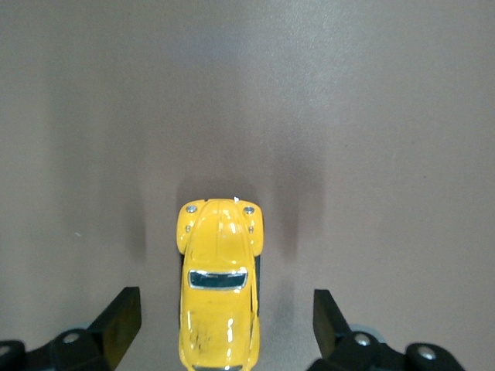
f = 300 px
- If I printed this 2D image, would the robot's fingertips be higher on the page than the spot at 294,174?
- no
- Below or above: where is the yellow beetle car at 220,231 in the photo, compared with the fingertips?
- above
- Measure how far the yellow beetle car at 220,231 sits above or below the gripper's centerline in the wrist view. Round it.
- 4 cm up
